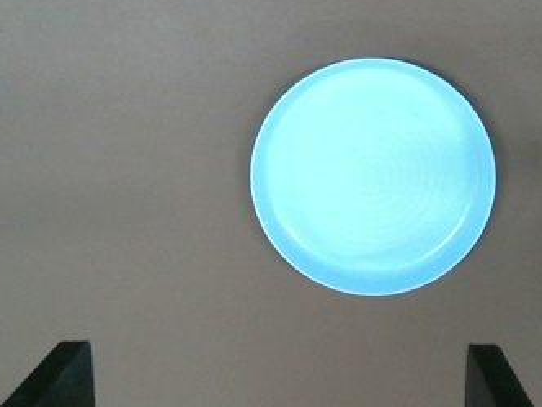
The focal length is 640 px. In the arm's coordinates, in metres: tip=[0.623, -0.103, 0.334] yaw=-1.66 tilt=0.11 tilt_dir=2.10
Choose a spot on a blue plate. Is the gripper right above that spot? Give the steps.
Blue plate: pixel (376, 175)
Going straight down, the gripper lands at: (344, 154)
Offset right in the image ≈ 0.024 m
Offset up in the image ≈ -0.017 m
Image right, in the arm's axes = (cos(yaw), sin(yaw)) = (cos(-1.66), sin(-1.66)) = (-0.089, -0.996)
Image up, in the arm's axes = (-sin(yaw), cos(yaw)) = (0.996, -0.089)
Move = offset right × image right + offset up × image up = 0.024 × (-0.089, -0.996) + (-0.017) × (0.996, -0.089) = (-0.019, -0.022) m
New position = tip + move = (0.623, -0.103) + (-0.019, -0.022) = (0.604, -0.125) m
Length of the move = √((-0.019)² + (-0.022)²) = 0.029 m
Lined up (within 0.02 m)? 0.029 ≥ 0.02, so no
